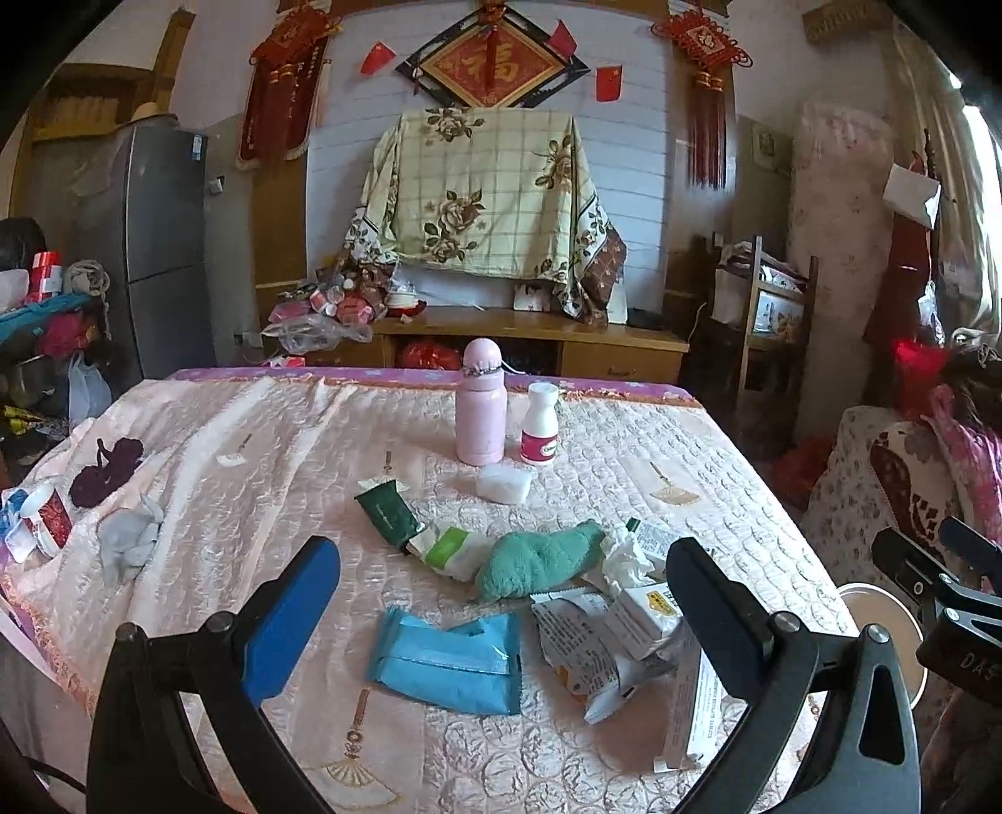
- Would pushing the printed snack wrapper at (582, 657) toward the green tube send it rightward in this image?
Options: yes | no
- no
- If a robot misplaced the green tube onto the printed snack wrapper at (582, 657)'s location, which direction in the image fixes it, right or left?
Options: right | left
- left
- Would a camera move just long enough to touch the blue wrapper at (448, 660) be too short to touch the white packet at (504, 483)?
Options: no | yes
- yes
